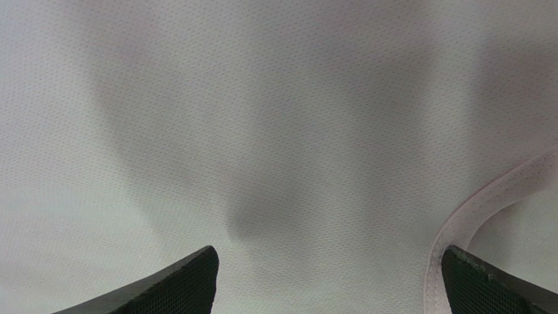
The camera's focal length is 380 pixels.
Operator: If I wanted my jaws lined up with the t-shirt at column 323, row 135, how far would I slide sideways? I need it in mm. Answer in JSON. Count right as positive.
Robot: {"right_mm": -3}
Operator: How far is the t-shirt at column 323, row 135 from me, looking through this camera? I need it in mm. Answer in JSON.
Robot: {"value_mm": 140}
